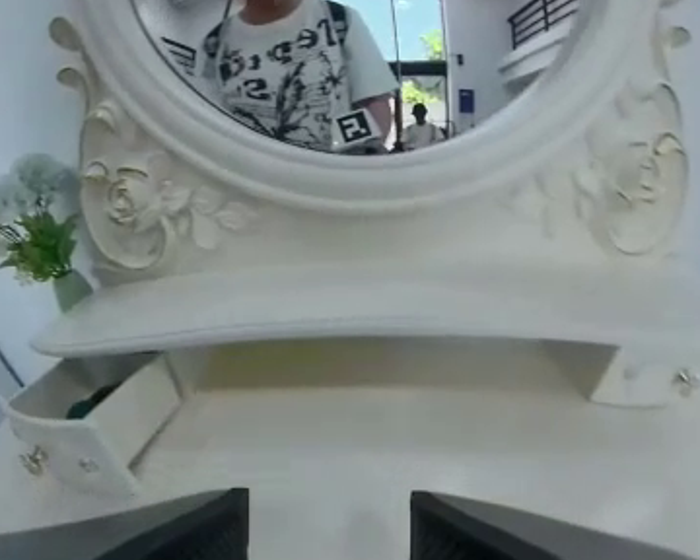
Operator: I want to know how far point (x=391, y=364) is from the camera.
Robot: ~11.0 inches.
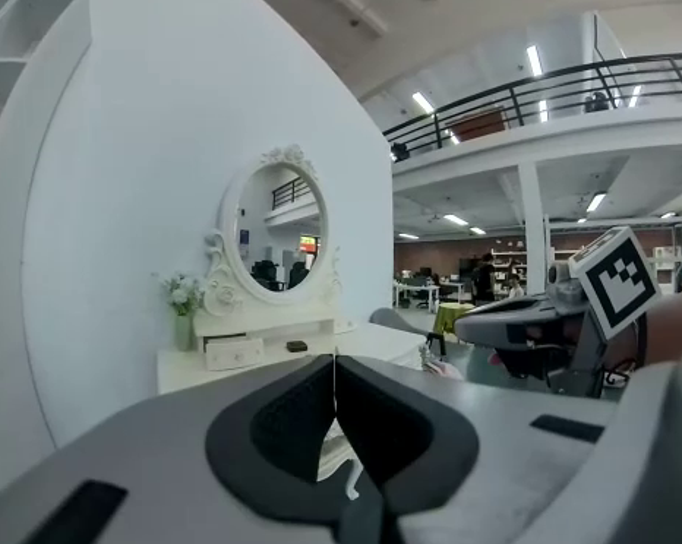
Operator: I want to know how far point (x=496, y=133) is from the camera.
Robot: ~92.0 inches.
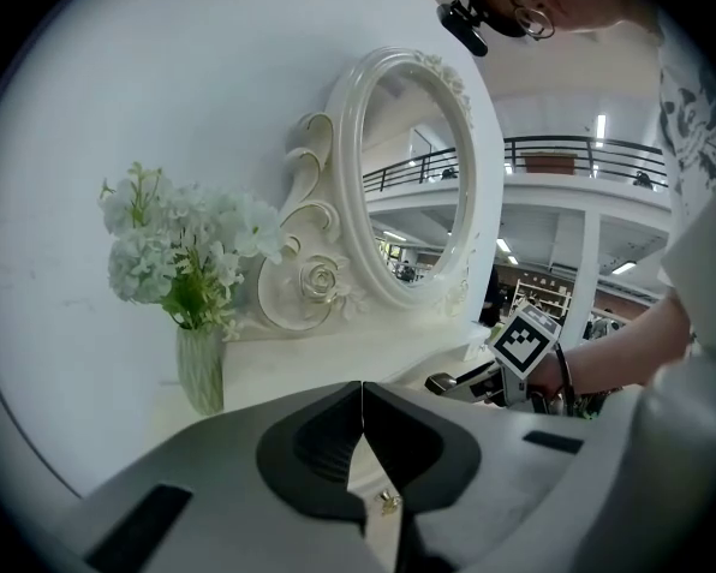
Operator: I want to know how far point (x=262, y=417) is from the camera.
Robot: ~2.5 inches.
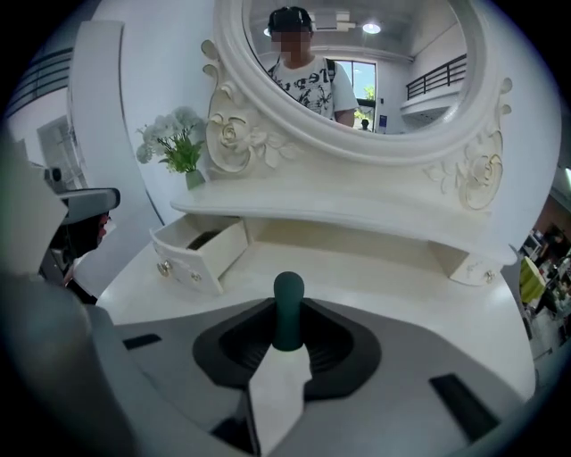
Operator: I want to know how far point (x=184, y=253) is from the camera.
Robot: ~5.4 inches.
